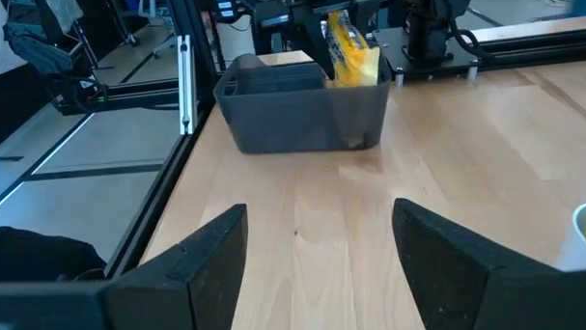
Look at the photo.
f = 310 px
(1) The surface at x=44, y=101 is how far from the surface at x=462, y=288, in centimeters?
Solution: Just about 323 cm.
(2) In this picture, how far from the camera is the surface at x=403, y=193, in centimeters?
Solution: I'd estimate 31 cm.
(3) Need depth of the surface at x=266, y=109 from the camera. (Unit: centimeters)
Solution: The surface at x=266, y=109 sits about 35 cm away.
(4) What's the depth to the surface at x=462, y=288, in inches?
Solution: Roughly 3 in.
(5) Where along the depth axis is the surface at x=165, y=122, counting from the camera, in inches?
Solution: About 85 in from the camera.
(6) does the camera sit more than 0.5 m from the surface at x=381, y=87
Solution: Nope.
